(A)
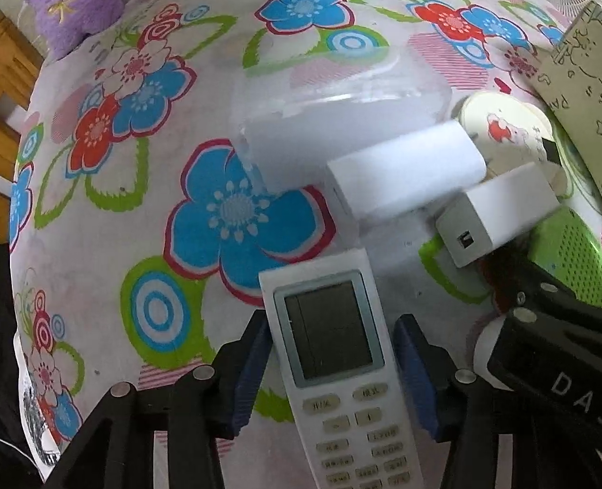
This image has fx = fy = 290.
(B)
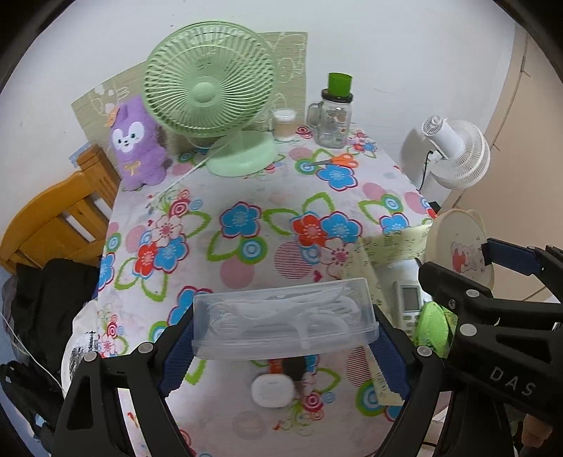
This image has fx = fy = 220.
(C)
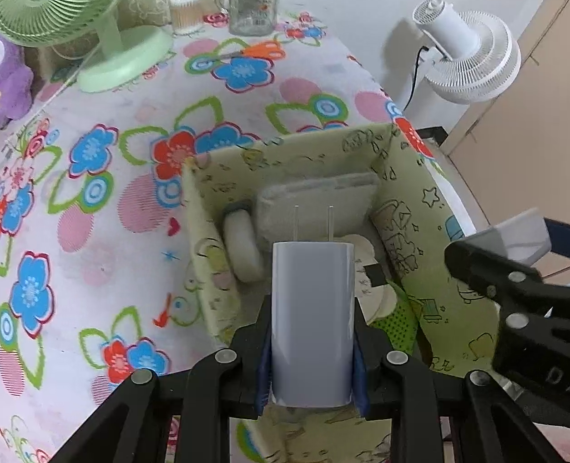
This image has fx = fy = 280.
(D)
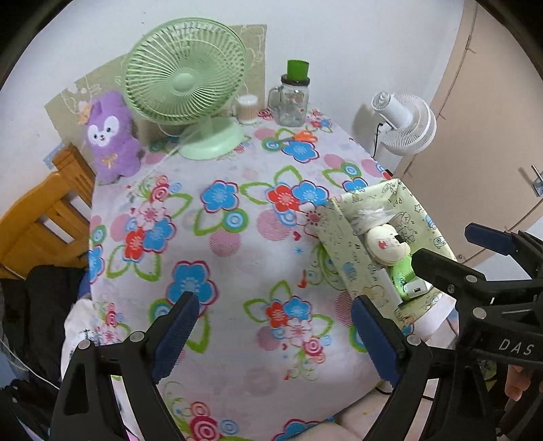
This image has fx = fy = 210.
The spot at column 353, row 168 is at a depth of 45cm.
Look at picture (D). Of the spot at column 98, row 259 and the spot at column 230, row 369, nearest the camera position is the spot at column 230, row 369.
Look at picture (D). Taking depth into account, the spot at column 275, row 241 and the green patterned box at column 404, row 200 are 24cm apart.
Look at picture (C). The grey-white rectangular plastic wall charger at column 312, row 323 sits 8cm from the camera.
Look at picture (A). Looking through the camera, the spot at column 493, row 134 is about 13cm away.
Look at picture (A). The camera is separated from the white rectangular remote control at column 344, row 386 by 10cm.
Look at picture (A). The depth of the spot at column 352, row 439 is 9cm.
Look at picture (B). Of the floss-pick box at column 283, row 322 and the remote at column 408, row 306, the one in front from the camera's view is the floss-pick box.
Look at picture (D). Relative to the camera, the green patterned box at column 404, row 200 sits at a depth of 30cm.
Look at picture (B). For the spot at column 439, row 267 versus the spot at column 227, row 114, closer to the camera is the spot at column 439, row 267.
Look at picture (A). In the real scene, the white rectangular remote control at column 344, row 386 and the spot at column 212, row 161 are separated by 13cm, point to point.
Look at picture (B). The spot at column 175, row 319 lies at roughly 29cm from the camera.
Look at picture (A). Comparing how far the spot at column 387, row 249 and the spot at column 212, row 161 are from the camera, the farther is the spot at column 212, row 161.
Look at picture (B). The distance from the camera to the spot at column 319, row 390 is 23cm.
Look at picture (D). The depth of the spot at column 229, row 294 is 30cm.
